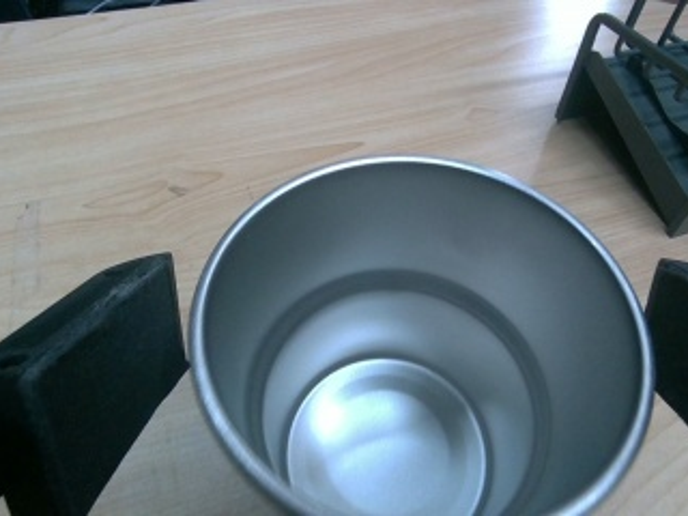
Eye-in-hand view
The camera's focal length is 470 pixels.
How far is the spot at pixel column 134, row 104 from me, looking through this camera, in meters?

I'd estimate 0.263 m.

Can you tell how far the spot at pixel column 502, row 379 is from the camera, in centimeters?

Looks like 11.8 cm.

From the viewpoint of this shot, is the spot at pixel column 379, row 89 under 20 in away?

Yes.

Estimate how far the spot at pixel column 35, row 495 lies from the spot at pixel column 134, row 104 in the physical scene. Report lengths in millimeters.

roughly 246 mm

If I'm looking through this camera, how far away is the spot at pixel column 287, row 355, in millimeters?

Its depth is about 123 mm.

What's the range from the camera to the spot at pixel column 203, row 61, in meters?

The spot at pixel column 203, row 61 sits about 0.294 m away.

